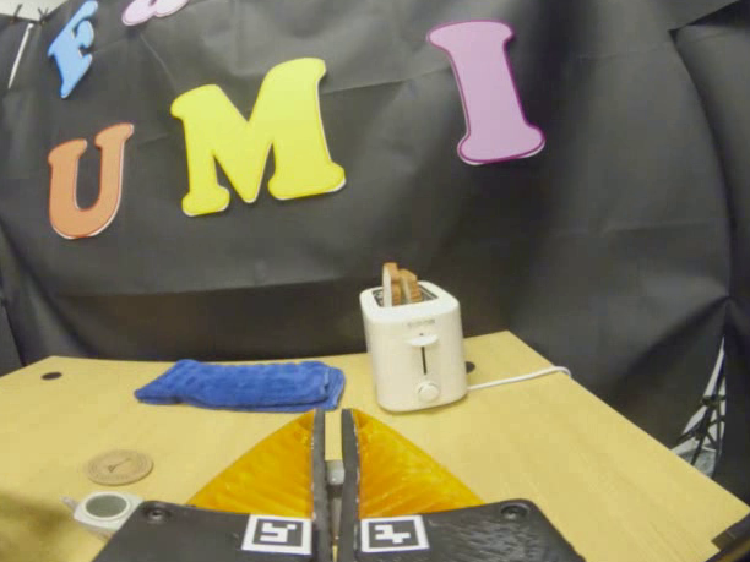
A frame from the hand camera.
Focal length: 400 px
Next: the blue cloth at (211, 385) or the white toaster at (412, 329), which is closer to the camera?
The white toaster is nearer.
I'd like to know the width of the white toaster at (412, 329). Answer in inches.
Roughly 4.6 inches.
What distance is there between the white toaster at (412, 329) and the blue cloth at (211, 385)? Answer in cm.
About 36.7 centimeters.
